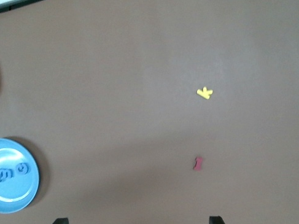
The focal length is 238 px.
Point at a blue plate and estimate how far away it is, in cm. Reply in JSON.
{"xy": [22, 197], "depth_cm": 62.7}
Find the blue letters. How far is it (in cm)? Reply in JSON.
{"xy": [4, 172], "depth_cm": 62.7}
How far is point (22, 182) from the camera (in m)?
0.627
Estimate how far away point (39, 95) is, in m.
0.607
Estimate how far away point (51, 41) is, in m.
0.590
